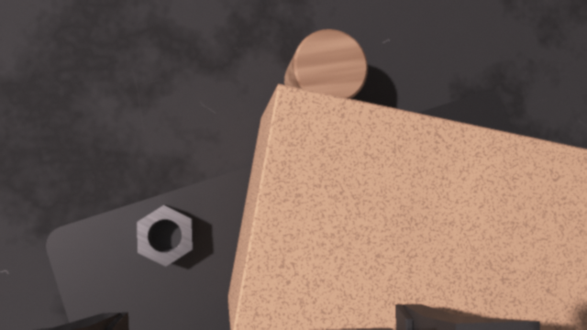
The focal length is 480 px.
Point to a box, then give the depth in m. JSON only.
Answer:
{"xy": [405, 220], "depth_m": 0.185}

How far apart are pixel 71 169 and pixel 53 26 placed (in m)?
0.07

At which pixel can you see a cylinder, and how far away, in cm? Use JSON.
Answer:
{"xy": [328, 64], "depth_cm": 23.1}

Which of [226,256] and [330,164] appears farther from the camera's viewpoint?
[226,256]

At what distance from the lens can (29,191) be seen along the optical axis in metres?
0.24

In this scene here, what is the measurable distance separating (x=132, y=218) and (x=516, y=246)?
0.18 m

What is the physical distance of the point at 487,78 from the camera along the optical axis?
0.28 m

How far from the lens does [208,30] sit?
26.0 centimetres

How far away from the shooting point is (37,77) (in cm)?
24.5

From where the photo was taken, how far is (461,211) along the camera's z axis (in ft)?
0.62

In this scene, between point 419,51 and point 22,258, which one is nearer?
point 22,258

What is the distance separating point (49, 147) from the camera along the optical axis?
244 millimetres

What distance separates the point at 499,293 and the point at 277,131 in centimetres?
10.7

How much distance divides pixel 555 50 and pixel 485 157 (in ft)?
0.47

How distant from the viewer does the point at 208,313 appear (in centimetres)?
24.8

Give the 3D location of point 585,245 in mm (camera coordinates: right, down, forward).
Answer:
(118, 33, 196)

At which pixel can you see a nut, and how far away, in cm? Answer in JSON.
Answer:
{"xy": [148, 241], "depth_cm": 23.3}

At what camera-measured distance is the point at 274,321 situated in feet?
0.57

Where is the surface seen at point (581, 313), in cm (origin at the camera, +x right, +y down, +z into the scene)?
(11.6, 6.0, 19.3)

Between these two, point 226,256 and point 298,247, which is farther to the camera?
point 226,256
